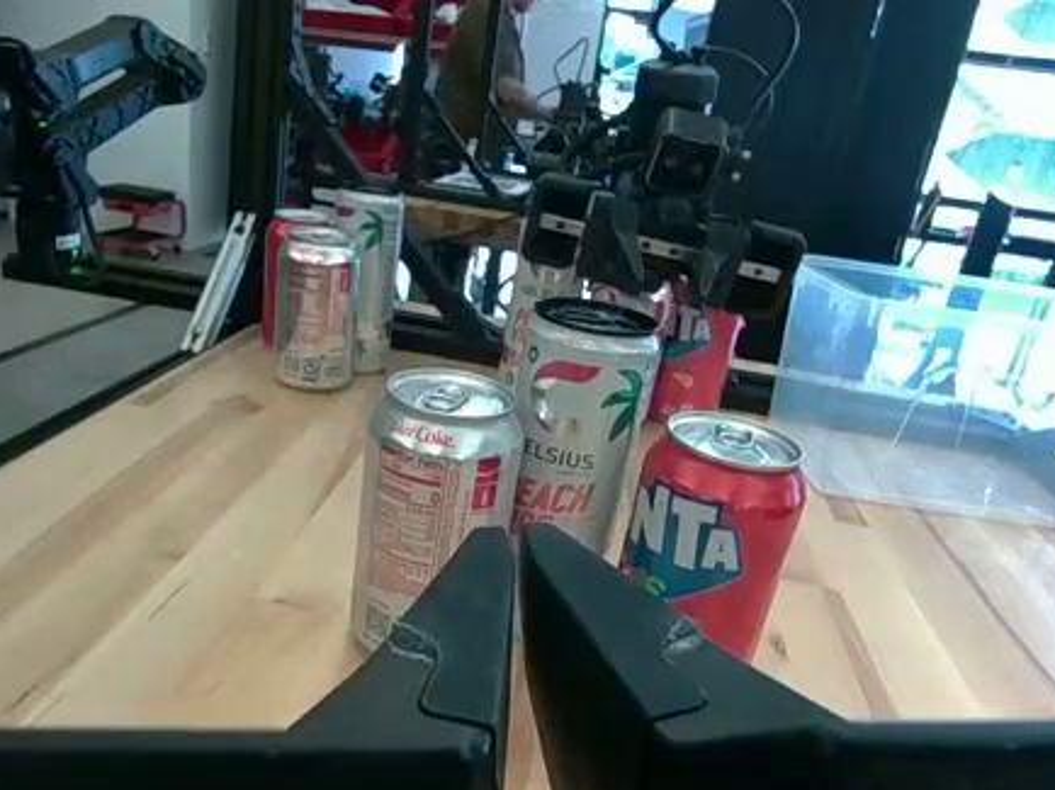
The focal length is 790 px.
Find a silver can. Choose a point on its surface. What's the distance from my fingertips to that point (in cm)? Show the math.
Where the fingertips would meet: at (528, 570), depth ≈ 10.9 cm
Silver can: at (317, 290), depth ≈ 60.6 cm
Ahead = object depth - fingertip depth = 60.6 - 10.9 = 49.7 cm
Right of the fingertips ≈ -11.4 cm
Down from the fingertips ≈ -13.0 cm
Distance = sqrt(ahead^2 + right^2 + down^2) = sqrt(49.7^2 + (-11.4)^2 + (-13.0)^2) = 52.6 cm
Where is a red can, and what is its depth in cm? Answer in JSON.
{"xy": [295, 217], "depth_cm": 64.4}
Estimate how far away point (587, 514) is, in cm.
35.4
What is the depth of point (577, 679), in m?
0.077
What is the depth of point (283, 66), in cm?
70.8
